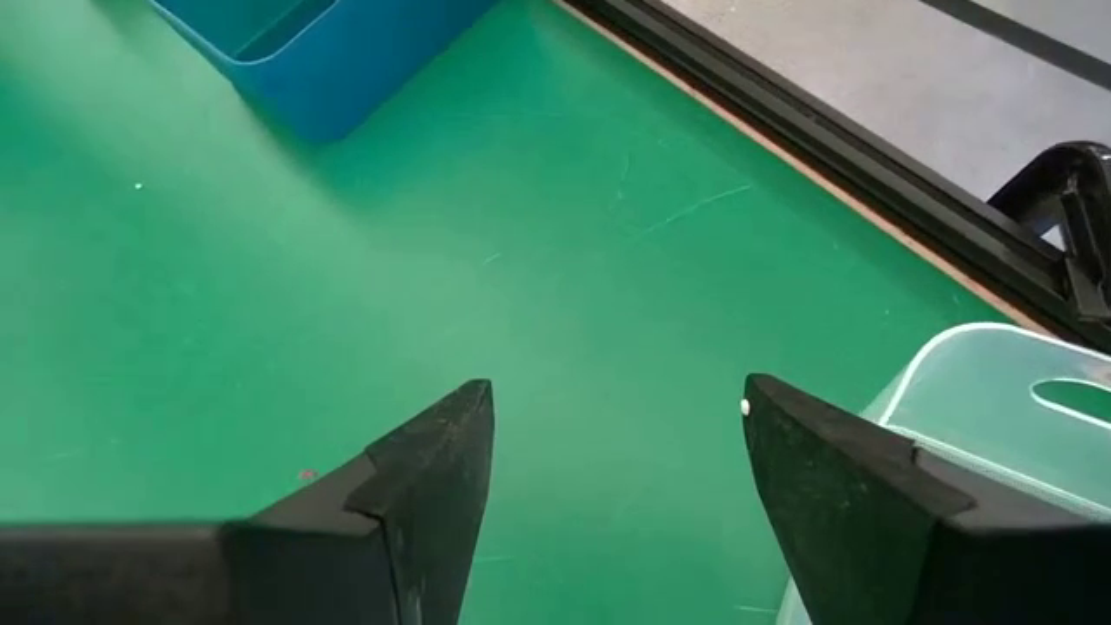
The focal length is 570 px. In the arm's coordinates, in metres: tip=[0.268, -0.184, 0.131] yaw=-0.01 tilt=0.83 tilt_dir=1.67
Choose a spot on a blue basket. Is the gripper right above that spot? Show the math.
Blue basket: pixel (318, 58)
Spot straight below the gripper: (621, 497)
Offset right in the picture ~ -0.135 m
Offset up in the picture ~ 0.200 m
Picture right, in the arm's axes = (cos(yaw), sin(yaw)) = (cos(-0.01), sin(-0.01)) = (1.000, -0.010)
Picture up, in the arm's axes = (-sin(yaw), cos(yaw)) = (0.010, 1.000)
Move = offset right * picture right + offset up * picture up = -0.135 * (1.000, -0.010) + 0.200 * (0.010, 1.000) = (-0.133, 0.201) m
Target = tip + move = (0.268, -0.184) + (-0.133, 0.201) = (0.135, 0.017) m
Distance to move = sqrt((-0.133)**2 + 0.201**2) = 0.241 m
Lined up (within 0.02 m)? 0.241 >= 0.02, so no
